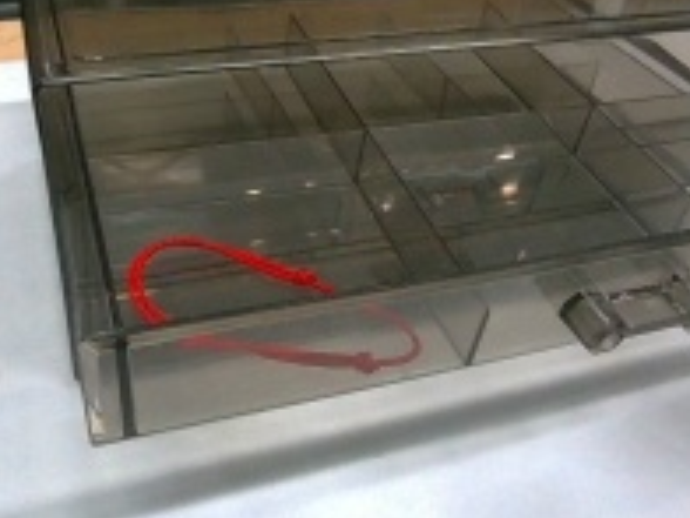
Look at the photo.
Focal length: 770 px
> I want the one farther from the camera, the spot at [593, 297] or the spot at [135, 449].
the spot at [135, 449]
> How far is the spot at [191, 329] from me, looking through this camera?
13.0cm
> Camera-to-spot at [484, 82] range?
22.4cm
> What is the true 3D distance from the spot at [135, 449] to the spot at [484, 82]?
14.6cm
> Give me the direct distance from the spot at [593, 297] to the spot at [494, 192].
8.8cm
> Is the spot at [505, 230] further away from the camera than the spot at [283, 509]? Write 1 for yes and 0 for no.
1
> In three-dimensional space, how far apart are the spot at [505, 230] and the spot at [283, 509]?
11.1cm
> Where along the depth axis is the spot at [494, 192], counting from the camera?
24.8cm
